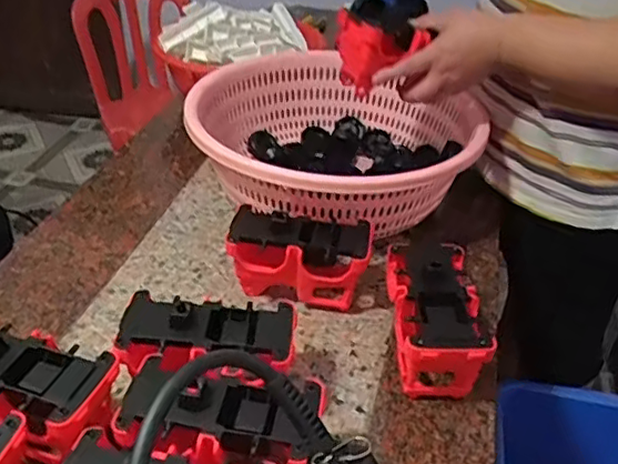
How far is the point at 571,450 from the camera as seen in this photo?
1008 millimetres

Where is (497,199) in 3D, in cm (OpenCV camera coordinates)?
(27.5, -4.8, 92.6)

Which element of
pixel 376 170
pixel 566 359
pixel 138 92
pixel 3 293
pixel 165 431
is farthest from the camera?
pixel 138 92

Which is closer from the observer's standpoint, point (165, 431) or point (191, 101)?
point (165, 431)

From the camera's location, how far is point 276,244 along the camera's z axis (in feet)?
2.239

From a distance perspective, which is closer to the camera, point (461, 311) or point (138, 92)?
point (461, 311)

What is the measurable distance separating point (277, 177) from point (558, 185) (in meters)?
0.364

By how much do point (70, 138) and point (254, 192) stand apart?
198.4 cm

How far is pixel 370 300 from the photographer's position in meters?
0.738

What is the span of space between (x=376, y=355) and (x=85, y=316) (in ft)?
1.049

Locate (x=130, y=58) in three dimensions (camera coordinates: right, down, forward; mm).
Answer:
(-569, -553, 2028)

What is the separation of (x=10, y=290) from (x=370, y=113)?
0.588 m

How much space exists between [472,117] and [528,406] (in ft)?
1.497

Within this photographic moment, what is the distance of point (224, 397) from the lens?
0.508 metres

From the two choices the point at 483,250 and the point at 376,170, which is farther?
the point at 376,170

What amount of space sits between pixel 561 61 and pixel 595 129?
0.386ft

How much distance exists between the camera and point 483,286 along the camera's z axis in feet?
2.525

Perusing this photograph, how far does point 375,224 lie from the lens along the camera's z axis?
0.778 meters

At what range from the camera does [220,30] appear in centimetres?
105.1

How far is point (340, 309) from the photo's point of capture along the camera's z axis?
71.2cm

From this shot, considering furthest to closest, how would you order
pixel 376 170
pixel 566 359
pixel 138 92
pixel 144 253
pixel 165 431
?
1. pixel 138 92
2. pixel 566 359
3. pixel 376 170
4. pixel 144 253
5. pixel 165 431

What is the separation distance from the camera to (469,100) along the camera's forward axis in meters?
0.864

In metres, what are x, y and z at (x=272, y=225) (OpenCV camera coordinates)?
(-0.039, -0.007, 0.681)
